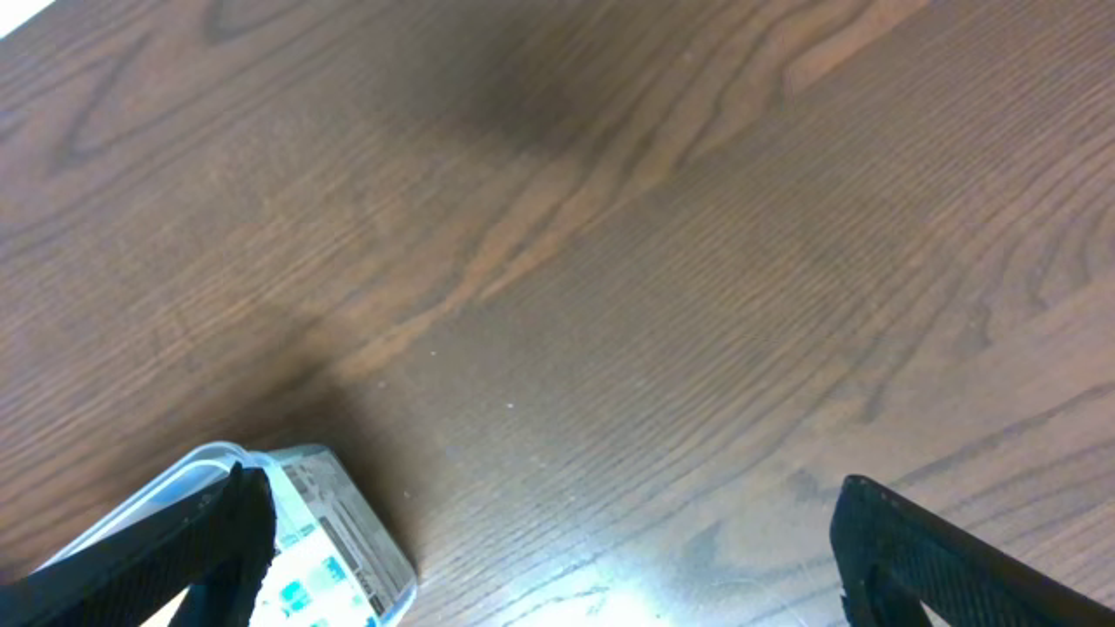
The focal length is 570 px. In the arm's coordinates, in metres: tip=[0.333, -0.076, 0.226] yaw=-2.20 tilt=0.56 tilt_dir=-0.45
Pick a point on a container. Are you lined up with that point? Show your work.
Container: at (338, 582)
Where the gripper would land: (599, 419)
Offset right in the image ≈ -0.125 m
Offset up in the image ≈ -0.077 m
Image right, in the arm's axes = (cos(yaw), sin(yaw)) = (cos(-2.20), sin(-2.20)) = (-0.589, -0.808)
Image up, in the arm's axes = (-sin(yaw), cos(yaw)) = (0.808, -0.589)
Move = offset right × image right + offset up × image up = -0.125 × (-0.589, -0.808) + (-0.077) × (0.808, -0.589) = (0.011, 0.146) m
Target = tip + move = (0.333, -0.076) + (0.011, 0.146) = (0.344, 0.070) m
Distance to move = √(0.011² + 0.146²) = 0.146 m
Lined up (within 0.02 m)? 0.146 ≥ 0.02, so no
